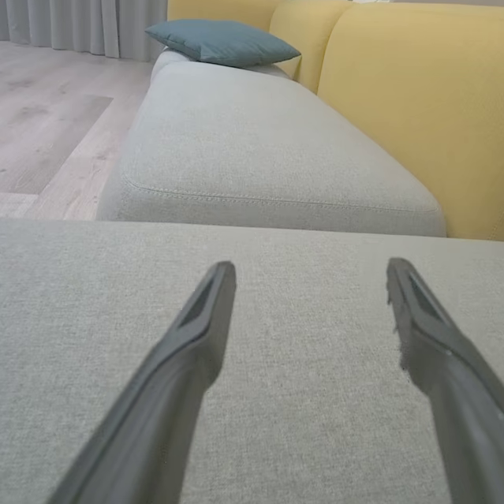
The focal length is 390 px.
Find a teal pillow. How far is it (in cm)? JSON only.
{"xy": [225, 42], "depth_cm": 148.0}
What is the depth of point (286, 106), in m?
0.96
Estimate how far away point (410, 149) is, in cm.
86.4
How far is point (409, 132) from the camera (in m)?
0.87
